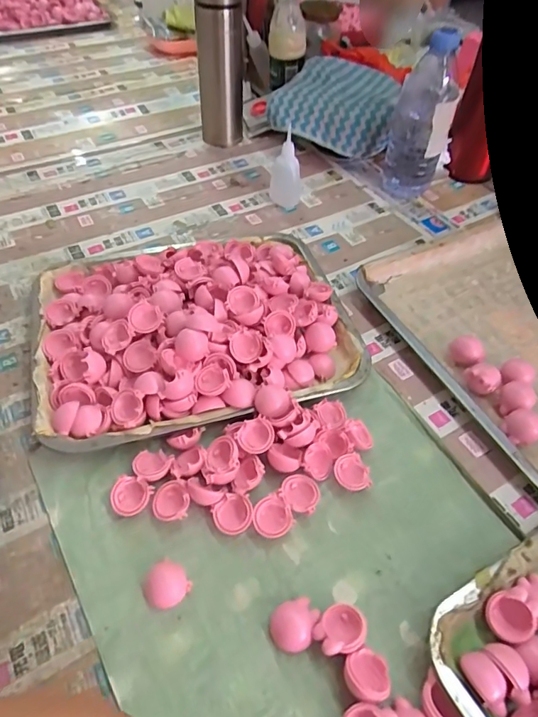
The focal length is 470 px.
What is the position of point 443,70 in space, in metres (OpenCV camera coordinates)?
(0.201, -0.332, 0.541)

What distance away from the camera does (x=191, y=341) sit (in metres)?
0.404

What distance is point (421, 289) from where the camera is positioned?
1.751ft

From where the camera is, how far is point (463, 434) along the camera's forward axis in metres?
0.420

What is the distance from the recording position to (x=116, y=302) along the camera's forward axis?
0.447 meters

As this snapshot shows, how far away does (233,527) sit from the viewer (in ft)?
1.143

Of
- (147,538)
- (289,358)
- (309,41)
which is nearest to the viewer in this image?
(147,538)

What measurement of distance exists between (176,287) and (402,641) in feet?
1.147

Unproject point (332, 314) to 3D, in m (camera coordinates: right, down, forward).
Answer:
(0.064, -0.044, 0.472)

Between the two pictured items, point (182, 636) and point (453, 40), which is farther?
point (453, 40)

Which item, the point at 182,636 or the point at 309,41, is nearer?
the point at 182,636

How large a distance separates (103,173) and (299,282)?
373 mm

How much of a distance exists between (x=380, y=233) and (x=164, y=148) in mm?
373

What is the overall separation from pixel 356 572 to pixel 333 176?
21.89 inches

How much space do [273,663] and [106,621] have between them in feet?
0.373

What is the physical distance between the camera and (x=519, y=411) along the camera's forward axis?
408 millimetres

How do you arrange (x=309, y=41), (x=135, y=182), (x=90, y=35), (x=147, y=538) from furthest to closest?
(x=90, y=35)
(x=309, y=41)
(x=135, y=182)
(x=147, y=538)

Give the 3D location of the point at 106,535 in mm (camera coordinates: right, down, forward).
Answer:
(-121, 132, 350)

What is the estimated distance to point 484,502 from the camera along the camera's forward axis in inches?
14.78

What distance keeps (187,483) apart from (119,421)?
0.079 m

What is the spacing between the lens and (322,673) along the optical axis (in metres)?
0.299

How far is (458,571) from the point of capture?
343 millimetres
